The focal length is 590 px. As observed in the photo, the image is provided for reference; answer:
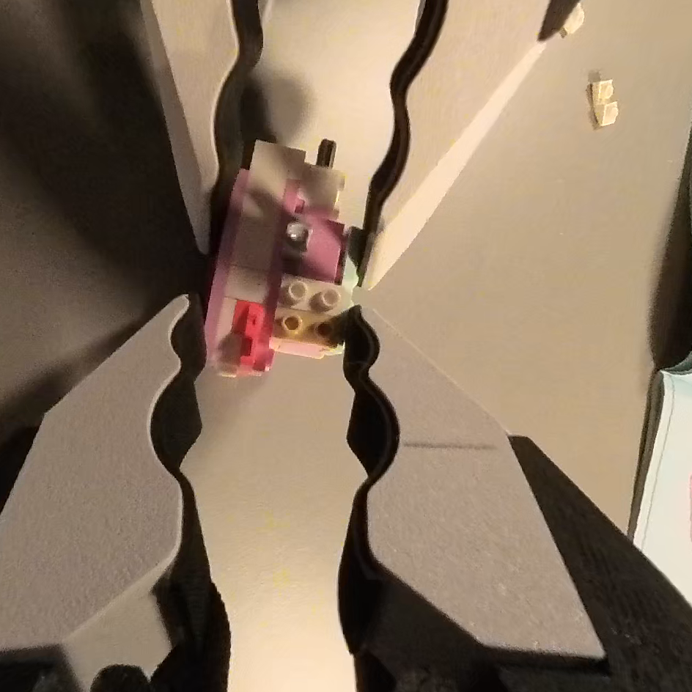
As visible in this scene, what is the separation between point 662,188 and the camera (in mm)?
279

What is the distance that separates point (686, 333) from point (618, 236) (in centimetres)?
6.6

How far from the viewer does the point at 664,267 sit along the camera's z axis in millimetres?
281

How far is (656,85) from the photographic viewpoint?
0.906ft

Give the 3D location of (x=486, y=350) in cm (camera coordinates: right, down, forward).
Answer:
(4.8, 0.2, 21.8)

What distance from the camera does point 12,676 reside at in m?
0.057

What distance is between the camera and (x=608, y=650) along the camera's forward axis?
0.066m

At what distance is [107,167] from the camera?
0.465ft

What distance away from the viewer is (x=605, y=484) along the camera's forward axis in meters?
0.258

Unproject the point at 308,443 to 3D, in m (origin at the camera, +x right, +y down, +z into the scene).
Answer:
(-0.012, 0.030, 0.176)

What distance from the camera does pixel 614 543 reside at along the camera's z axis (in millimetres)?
79
